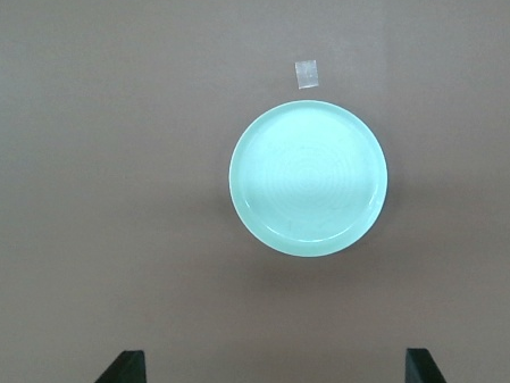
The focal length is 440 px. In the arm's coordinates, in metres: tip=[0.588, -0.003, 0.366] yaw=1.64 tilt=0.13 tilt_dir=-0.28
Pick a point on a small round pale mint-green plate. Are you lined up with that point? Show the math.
Small round pale mint-green plate: pixel (308, 173)
Spot straight below the gripper: (308, 180)
Offset right in the image ≈ 0.001 m
Offset up in the image ≈ 0.009 m
Image right, in the arm's axes = (cos(yaw), sin(yaw)) = (cos(1.64), sin(1.64)) = (-0.069, 0.998)
Image up, in the arm's axes = (-sin(yaw), cos(yaw)) = (-0.998, -0.069)
Move = offset right · image right + offset up · image up = 0.001 · (-0.069, 0.998) + 0.009 · (-0.998, -0.069) = (-0.009, 0.000) m
Goal = tip + move = (0.588, -0.003) + (-0.009, 0.000) = (0.579, -0.003) m
Length of the move = √((-0.009)² + 0.000²) = 0.009 m
Lined up (within 0.02 m)? 0.009 < 0.02, so yes
